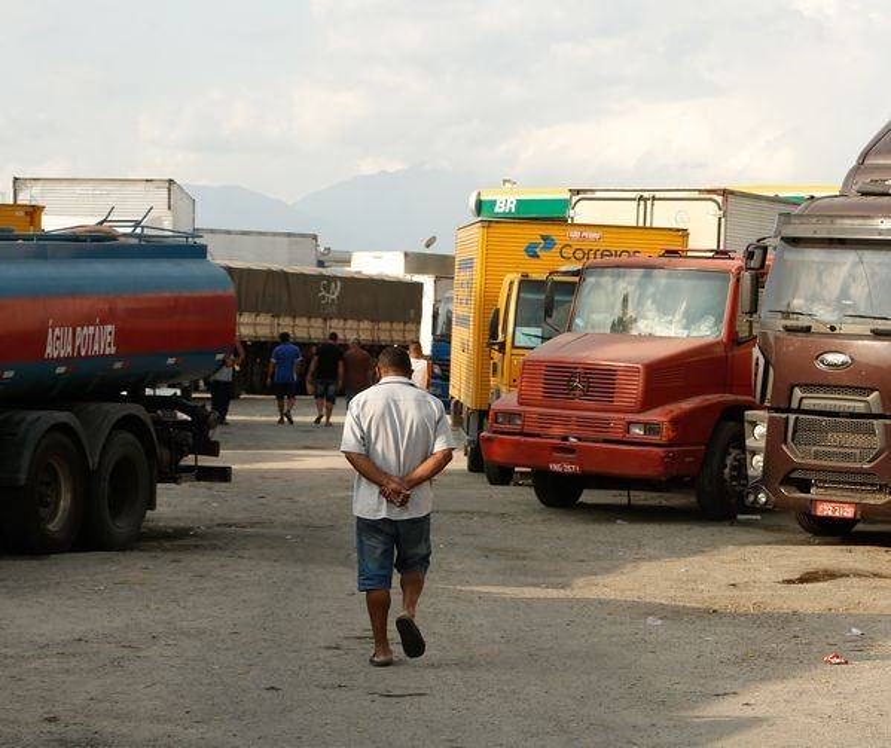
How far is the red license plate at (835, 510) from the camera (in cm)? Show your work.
Endpoints: (813, 508), (856, 512)
True span ≈ 39.5 cm
Span in pixels = √((856 − 813)² + (512 − 508)²) = 43 px
Focal length ≈ 1930 px
Distance from the camera = focal length × true span ÷ span in pixels = 1930 × 39.5 ÷ 43 = 1772.9 cm
